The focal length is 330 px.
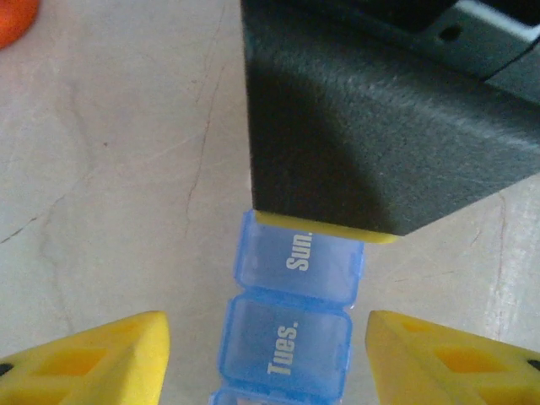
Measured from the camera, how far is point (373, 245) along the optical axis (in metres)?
0.126

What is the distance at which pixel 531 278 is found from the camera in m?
0.121

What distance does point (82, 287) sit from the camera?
130 mm

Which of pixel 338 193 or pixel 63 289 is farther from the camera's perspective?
pixel 63 289

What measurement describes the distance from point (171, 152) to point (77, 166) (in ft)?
0.133

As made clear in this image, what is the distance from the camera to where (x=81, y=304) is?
12.9 centimetres

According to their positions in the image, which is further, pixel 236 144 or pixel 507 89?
pixel 236 144

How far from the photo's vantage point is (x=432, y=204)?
64 mm

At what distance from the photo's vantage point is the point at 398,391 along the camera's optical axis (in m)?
0.074

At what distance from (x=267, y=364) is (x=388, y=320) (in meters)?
0.040

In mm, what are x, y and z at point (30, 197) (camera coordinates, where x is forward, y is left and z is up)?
(137, 98, 3)

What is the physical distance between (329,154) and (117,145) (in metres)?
0.113

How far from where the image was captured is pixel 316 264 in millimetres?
104

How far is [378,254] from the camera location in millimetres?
125

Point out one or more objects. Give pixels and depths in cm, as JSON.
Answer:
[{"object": "pill box", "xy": [299, 262], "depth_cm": 10.4}]

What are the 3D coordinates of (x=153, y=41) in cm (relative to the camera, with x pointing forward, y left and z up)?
(14.3, 4.9, 7.0)

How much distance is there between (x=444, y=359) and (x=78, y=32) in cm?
18.0
